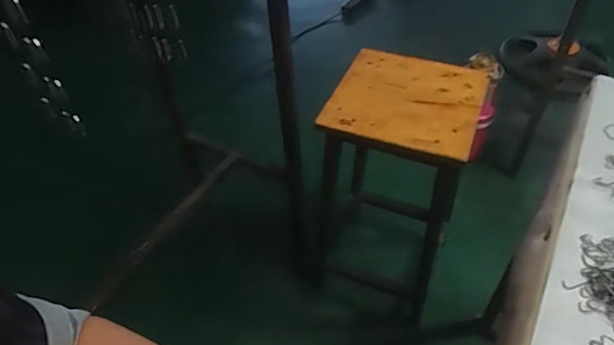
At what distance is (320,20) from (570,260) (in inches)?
84.16

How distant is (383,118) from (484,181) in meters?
0.923

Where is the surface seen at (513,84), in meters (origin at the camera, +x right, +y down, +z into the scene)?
(0.827, -0.351, 1.926)

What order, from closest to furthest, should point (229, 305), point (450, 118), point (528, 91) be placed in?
point (450, 118) < point (229, 305) < point (528, 91)

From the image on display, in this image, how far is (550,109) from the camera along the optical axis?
156.2cm

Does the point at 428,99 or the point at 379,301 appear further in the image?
the point at 379,301

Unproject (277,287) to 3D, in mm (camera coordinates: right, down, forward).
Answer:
(-87, 345, 1439)

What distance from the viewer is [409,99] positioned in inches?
40.13

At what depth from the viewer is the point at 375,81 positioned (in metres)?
1.045

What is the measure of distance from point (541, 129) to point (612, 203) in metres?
1.110

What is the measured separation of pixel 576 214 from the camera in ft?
1.872

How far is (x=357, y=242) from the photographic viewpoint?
4.687 ft

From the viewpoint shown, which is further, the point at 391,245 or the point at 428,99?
the point at 391,245

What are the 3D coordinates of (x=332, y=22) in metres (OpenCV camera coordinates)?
(0.131, -0.774, 2.482)

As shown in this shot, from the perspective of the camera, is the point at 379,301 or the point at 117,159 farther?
the point at 117,159

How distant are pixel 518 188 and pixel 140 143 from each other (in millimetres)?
1414

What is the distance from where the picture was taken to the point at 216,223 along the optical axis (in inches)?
56.57

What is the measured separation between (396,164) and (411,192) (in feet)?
0.340

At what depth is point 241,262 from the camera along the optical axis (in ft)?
4.784

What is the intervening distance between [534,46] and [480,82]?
133.2 cm

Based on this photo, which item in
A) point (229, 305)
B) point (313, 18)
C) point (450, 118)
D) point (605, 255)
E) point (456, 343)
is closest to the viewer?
point (605, 255)

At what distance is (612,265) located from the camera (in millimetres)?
525

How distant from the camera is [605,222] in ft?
1.850
